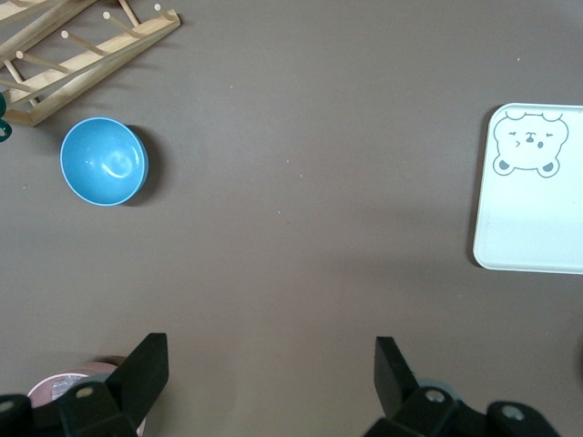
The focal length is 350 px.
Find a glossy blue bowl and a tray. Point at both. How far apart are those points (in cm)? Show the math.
Glossy blue bowl: pixel (104, 158), depth: about 57.5 cm
Tray: pixel (529, 227), depth: about 57.7 cm
Gap in the image plane: about 70.9 cm
Depth gap = 57.7 - 57.5 = 0.2 cm
Total distance = sqrt(gap in the image plane^2 + depth gap^2) = sqrt(70.9^2 + 0.2^2) = 70.9 cm
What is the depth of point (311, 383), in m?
0.639
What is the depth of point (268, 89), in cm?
56.7
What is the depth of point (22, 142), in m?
0.596
